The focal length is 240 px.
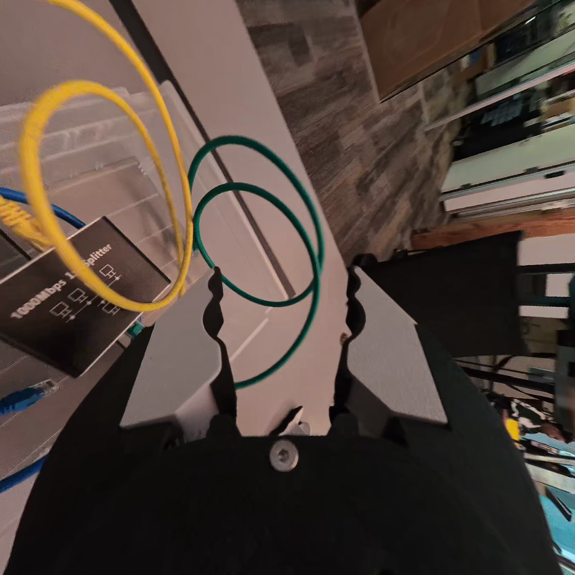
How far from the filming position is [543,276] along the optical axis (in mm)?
2493

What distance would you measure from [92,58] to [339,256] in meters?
0.444

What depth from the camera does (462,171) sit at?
3583 mm

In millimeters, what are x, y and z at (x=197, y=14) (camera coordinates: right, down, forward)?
(-111, -337, 298)

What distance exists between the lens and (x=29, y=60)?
0.662ft

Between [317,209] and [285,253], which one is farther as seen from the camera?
[317,209]

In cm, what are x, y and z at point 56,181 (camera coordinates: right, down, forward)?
(-20.1, -9.2, 21.0)

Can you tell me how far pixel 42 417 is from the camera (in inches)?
8.26

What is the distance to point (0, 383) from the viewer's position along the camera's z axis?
192 mm

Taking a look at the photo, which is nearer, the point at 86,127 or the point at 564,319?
the point at 86,127

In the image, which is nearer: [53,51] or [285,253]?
[53,51]

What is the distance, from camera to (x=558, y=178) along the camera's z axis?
8.762 feet

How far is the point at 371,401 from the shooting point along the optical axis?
0.216ft

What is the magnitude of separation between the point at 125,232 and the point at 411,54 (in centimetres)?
258.2

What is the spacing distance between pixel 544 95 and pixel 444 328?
508.0 cm

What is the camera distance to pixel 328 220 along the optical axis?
1.669 meters

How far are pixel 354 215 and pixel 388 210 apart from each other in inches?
24.97
